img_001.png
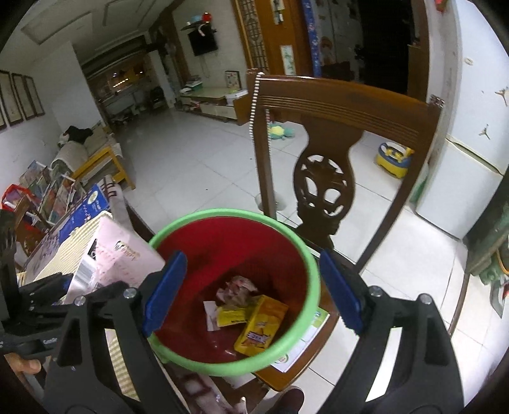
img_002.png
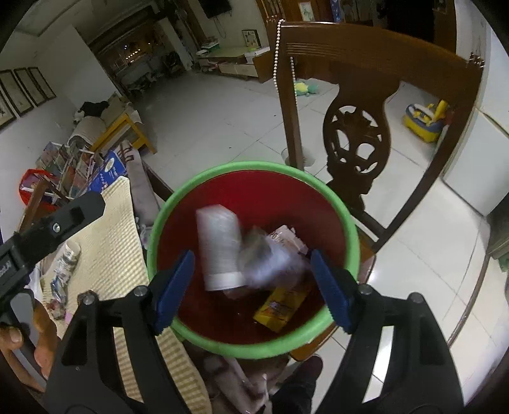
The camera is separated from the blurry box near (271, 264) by 22.8 centimetres.
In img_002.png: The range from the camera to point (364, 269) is 45.3 centimetres.
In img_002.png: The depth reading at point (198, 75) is 320.0 centimetres.
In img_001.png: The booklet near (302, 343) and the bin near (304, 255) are 25.6 centimetres apart.
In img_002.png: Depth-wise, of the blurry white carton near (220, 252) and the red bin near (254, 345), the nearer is the red bin.
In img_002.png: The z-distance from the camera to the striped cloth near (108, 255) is 32.6 centimetres.
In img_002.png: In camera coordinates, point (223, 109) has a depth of 201.3 centimetres.
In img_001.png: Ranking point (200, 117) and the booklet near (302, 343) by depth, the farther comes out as point (200, 117).
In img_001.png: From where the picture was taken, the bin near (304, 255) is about 23.1 centimetres away.
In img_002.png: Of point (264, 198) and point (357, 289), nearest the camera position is point (357, 289).
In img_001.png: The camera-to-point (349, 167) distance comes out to 35.7 centimetres.
